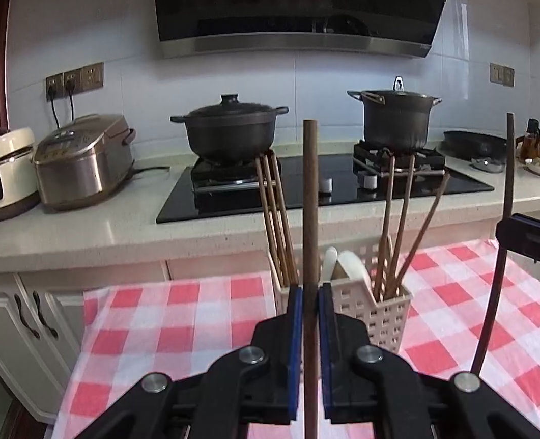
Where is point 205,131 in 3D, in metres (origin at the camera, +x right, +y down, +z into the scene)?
(-0.151, -0.200, 0.691)

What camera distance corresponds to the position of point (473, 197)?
60.7 cm

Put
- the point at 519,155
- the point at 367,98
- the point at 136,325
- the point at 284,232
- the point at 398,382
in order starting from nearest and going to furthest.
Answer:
the point at 398,382, the point at 284,232, the point at 136,325, the point at 367,98, the point at 519,155

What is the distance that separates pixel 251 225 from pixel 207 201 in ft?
0.515

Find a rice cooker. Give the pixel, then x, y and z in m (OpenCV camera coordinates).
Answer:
(83, 162), at (-0.459, -0.134, 0.660)

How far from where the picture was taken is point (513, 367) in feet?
0.939

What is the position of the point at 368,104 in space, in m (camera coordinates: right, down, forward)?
(0.258, -0.312, 0.777)

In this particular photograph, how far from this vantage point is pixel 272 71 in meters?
0.980

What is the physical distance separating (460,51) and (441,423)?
1408mm

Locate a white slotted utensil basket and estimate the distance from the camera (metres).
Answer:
(389, 315), 0.314 metres

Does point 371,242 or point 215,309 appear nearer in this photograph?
point 371,242

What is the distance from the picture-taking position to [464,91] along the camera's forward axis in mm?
1063

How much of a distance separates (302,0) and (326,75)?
309mm

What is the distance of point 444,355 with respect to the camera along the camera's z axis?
13.37 inches

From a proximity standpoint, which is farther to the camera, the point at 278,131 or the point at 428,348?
the point at 278,131

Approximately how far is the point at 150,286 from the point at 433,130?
3.806 ft

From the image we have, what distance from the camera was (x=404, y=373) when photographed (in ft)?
0.218

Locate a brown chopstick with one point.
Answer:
(310, 198)

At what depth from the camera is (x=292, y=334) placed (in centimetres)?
8.9

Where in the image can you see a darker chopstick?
(498,279)

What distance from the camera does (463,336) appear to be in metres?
0.362
